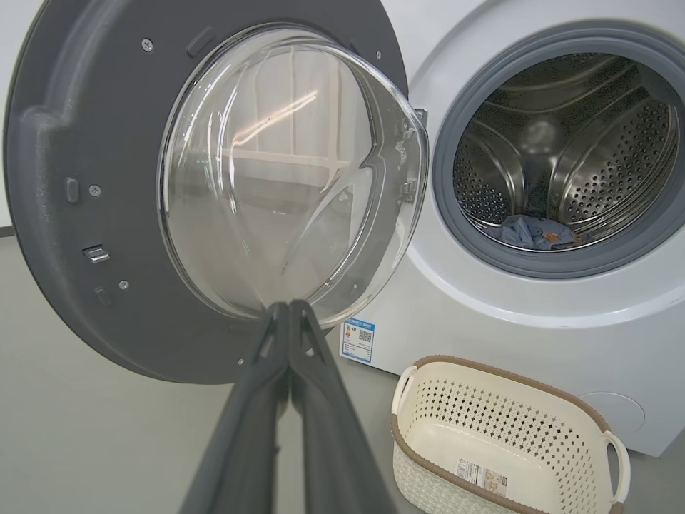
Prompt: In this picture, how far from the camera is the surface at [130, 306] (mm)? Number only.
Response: 249

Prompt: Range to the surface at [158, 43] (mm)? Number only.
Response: 207

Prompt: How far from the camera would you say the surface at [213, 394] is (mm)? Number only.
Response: 645

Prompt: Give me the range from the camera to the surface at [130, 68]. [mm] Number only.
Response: 201

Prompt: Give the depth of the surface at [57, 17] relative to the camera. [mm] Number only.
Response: 176

